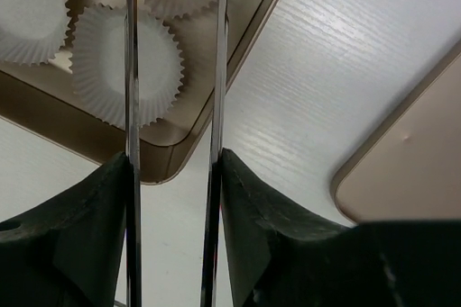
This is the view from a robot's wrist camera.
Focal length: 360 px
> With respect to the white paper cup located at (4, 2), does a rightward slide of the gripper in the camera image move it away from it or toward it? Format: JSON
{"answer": "away from it"}
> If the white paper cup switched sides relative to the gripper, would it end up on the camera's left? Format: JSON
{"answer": "no"}
